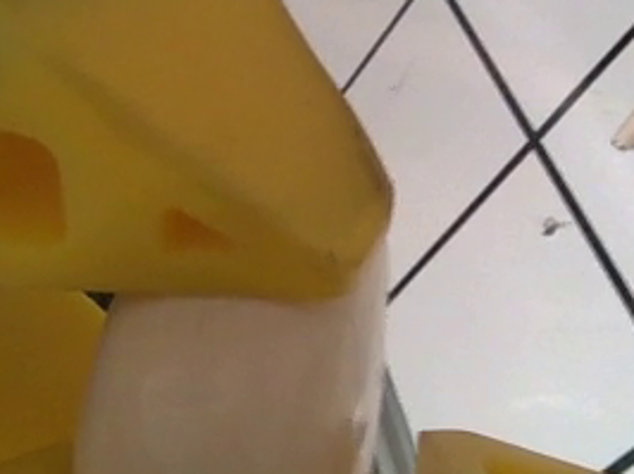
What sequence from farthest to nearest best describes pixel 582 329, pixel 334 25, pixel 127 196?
pixel 334 25 → pixel 582 329 → pixel 127 196

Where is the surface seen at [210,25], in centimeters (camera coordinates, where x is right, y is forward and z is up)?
(-0.8, 7.4, 1.7)

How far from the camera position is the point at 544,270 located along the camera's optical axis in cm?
30.0

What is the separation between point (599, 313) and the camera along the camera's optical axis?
279 mm

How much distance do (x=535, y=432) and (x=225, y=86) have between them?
0.795ft

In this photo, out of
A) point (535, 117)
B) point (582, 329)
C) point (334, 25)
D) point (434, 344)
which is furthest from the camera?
point (334, 25)

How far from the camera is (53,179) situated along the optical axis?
0.071 meters

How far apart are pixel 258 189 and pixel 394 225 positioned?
0.299m

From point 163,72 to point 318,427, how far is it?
0.029 metres

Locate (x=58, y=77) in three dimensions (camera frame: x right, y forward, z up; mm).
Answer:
(-17, 62, 11)

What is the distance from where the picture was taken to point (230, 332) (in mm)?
72

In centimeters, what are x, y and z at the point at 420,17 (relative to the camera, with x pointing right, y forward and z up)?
(4.1, 37.4, 8.8)

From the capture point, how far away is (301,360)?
0.238 ft

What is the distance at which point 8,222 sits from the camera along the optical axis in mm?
71

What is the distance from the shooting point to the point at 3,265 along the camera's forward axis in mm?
71

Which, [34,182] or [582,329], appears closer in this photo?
[34,182]

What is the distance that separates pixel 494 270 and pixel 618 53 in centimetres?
8.0

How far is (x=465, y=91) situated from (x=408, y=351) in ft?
0.314

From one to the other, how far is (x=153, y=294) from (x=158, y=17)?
0.86 inches

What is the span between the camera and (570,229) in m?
0.293

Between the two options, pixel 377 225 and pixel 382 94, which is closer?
pixel 377 225

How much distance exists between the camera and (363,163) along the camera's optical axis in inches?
3.08
